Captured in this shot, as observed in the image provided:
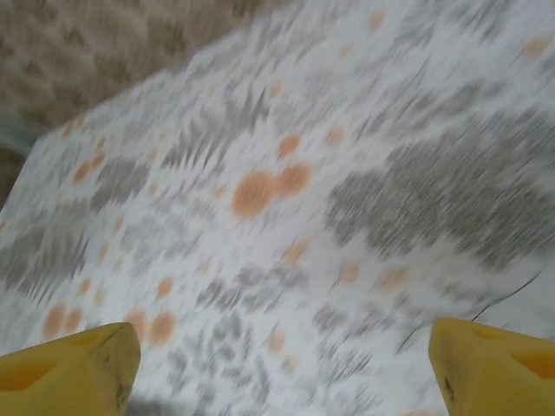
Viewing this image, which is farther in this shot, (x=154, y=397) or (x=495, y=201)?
(x=154, y=397)

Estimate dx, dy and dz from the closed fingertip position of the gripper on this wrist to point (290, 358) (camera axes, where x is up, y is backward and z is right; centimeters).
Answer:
(-6.4, -13.0, 0.5)

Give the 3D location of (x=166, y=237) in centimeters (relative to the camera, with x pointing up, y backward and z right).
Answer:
(-3.0, -34.7, -11.7)

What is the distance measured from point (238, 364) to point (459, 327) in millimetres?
194

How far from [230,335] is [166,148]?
0.856ft

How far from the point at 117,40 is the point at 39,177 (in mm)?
296

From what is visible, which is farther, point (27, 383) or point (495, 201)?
point (495, 201)

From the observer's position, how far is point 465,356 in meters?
0.08

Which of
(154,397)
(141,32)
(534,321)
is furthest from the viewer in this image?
(141,32)

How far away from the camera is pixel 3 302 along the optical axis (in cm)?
48.1

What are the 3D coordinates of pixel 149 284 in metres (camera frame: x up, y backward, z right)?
(-0.075, -0.329, -0.127)

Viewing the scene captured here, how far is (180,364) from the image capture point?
26.8 cm

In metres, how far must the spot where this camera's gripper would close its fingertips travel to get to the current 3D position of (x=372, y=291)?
0.13

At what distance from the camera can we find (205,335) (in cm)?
26.7

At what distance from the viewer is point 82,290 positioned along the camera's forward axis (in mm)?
387

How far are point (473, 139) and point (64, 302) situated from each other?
44.9cm

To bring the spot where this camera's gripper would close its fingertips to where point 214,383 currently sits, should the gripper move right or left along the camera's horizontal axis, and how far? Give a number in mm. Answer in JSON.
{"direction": "left", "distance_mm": 49}

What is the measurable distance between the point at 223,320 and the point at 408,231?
0.15 meters

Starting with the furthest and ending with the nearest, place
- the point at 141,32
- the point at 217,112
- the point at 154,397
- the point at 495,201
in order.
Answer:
the point at 141,32
the point at 217,112
the point at 154,397
the point at 495,201

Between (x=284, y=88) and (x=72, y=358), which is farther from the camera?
(x=284, y=88)

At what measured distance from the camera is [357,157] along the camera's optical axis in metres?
0.26

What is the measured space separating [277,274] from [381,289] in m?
0.08

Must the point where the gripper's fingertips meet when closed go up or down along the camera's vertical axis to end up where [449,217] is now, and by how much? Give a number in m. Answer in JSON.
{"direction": "up", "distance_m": 0.030}

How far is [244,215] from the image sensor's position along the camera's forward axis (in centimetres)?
30.1

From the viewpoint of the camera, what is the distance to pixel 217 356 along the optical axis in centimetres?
25.3

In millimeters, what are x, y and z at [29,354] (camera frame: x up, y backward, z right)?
(-32, -73, -54)

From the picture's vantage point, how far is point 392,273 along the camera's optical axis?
0.21 metres
